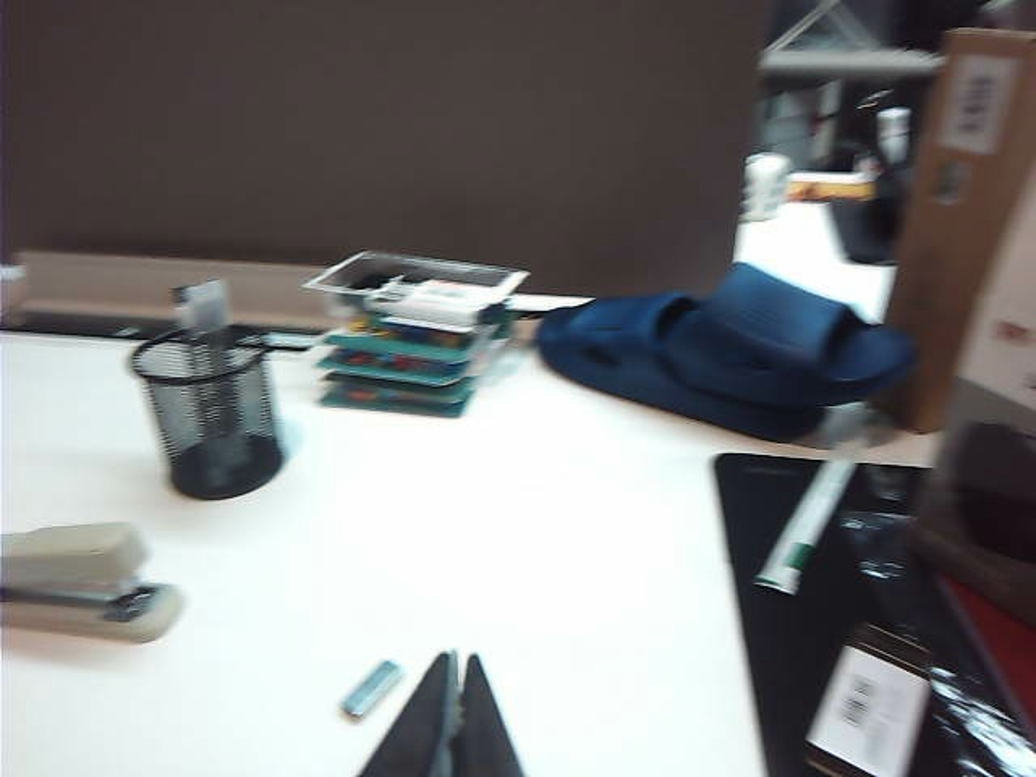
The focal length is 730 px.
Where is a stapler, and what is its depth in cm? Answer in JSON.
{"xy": [70, 575], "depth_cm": 39.9}
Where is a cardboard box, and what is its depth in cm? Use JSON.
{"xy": [976, 152], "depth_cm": 51.4}
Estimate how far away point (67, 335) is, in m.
0.754
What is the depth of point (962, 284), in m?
0.545
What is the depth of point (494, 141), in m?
0.722
